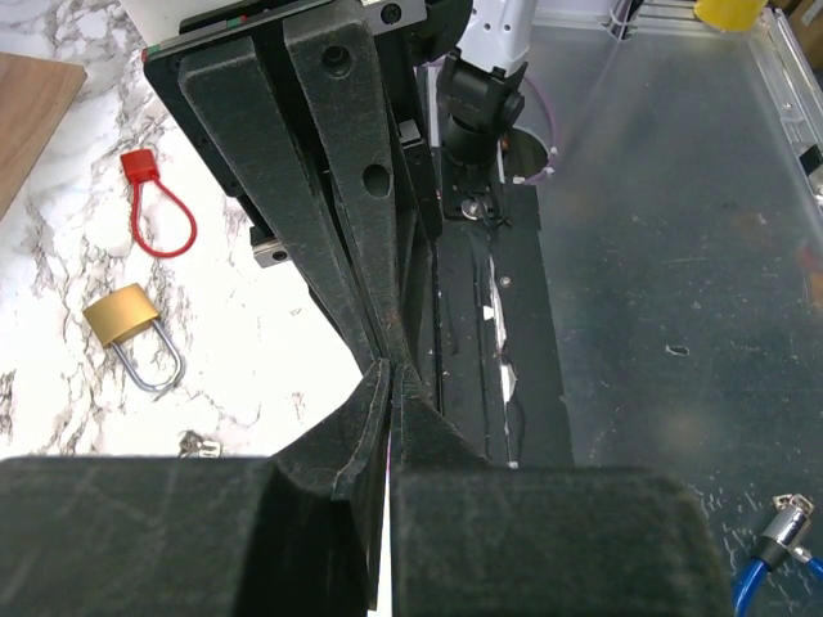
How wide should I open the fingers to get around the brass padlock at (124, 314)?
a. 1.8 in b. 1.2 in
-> a
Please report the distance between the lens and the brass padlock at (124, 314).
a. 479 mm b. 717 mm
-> a
